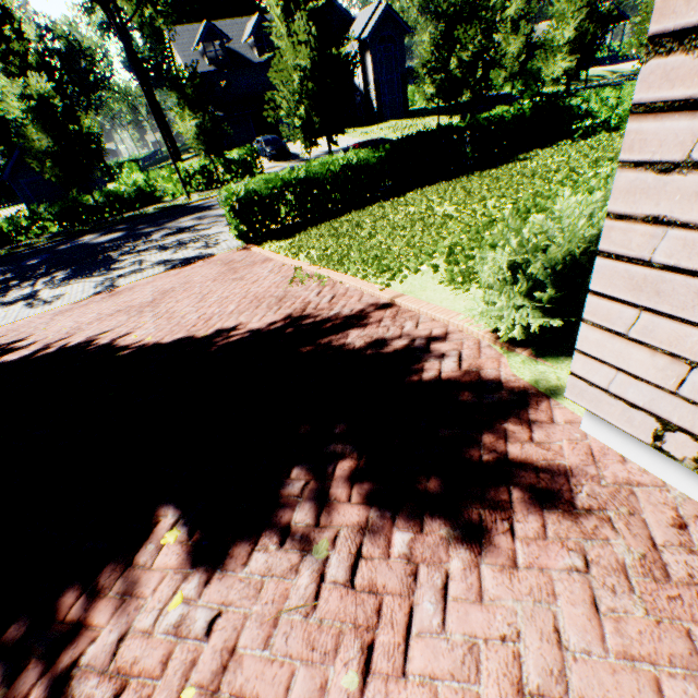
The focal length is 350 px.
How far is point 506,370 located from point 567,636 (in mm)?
1902

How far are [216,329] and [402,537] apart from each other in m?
4.33

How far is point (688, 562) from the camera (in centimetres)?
168

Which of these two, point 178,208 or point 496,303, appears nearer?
point 496,303

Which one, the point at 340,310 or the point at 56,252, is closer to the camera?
the point at 340,310

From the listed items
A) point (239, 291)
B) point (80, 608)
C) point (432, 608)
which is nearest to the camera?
point (432, 608)

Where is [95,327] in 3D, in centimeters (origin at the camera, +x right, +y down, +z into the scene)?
(-529, -44, 729)

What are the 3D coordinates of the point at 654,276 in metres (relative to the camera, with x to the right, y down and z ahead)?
(1.35, -0.32, 1.54)

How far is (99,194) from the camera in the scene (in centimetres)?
2181

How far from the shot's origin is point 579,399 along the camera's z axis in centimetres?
216

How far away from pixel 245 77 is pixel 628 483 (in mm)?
44570

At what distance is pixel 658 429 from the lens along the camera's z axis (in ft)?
5.92

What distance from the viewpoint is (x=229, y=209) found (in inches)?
426

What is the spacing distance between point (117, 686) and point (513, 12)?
130ft

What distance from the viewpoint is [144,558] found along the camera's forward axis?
7.48 ft

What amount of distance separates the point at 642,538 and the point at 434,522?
1.04m

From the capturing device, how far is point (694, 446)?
5.53 ft

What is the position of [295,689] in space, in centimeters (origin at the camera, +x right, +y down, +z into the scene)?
(-25, 155, 159)

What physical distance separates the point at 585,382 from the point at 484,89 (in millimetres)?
18007

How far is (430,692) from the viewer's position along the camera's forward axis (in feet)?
4.90

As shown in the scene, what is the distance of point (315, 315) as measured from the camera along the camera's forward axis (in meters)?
4.98

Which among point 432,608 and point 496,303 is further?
point 496,303

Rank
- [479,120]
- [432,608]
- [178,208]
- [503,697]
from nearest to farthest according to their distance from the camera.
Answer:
[503,697] → [432,608] → [479,120] → [178,208]
